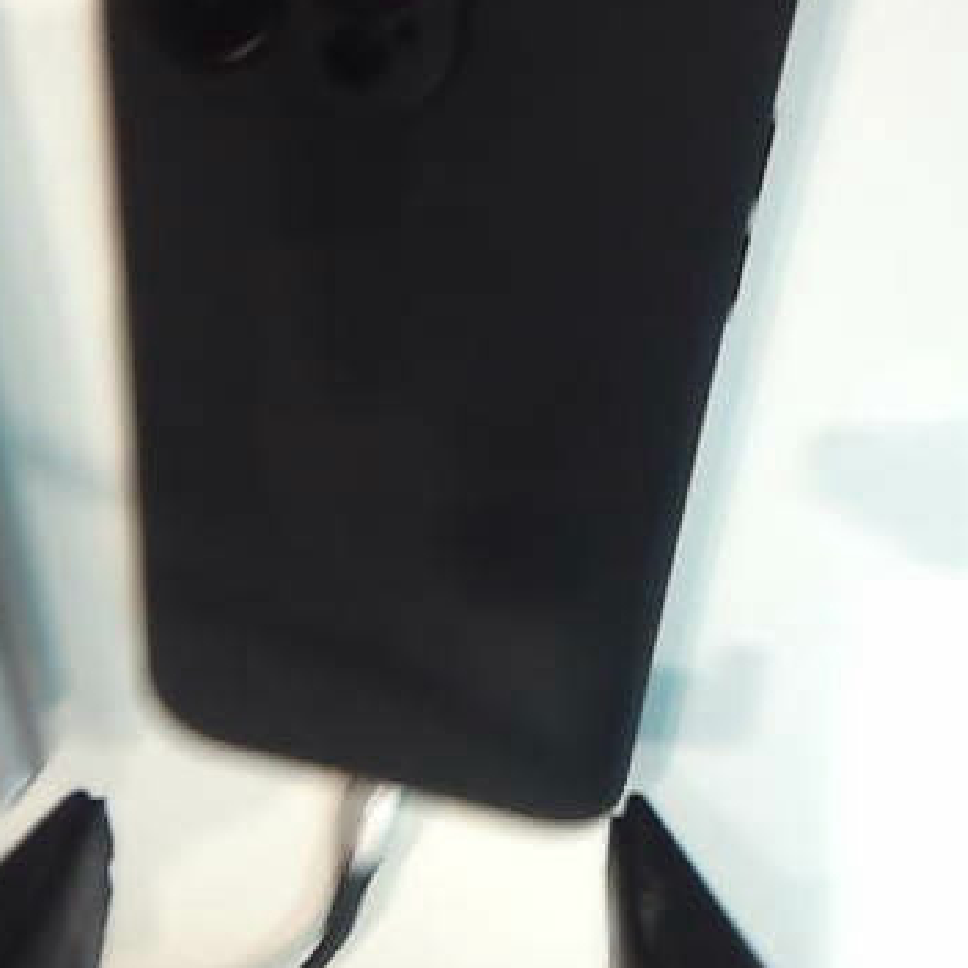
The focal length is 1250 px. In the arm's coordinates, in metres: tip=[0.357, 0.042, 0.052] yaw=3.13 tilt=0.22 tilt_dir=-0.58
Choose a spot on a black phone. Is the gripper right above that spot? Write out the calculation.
Black phone: at (438, 254)
Spot straight below the gripper: (531, 414)
Gap right in the image ≈ -0.011 m
Gap up in the image ≈ 0.021 m
Image right, in the arm's axes = (cos(yaw), sin(yaw)) = (cos(3.13), sin(3.13)) = (-1.000, 0.012)
Image up, in the arm's axes = (-sin(yaw), cos(yaw)) = (-0.012, -1.000)
Move = gap right · image right + gap up · image up = -0.011 · (-1.000, 0.012) + 0.021 · (-0.012, -1.000) = (0.011, -0.021) m
Target = tip + move = (0.357, 0.042) + (0.011, -0.021) = (0.368, 0.021) m
Distance to move = √(0.011² + (-0.021)²) = 0.024 m
Lined up (within 0.02 m)? 0.024 ≥ 0.02, so no
